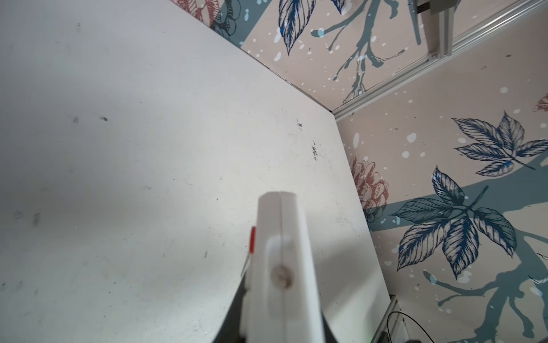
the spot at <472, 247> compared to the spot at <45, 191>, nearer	the spot at <45, 191>
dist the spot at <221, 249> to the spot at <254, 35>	19.1 inches
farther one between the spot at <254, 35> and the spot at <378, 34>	the spot at <378, 34>
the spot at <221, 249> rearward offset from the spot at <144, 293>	3.0 inches
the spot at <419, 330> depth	25.9 inches
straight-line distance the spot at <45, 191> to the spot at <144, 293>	4.9 inches
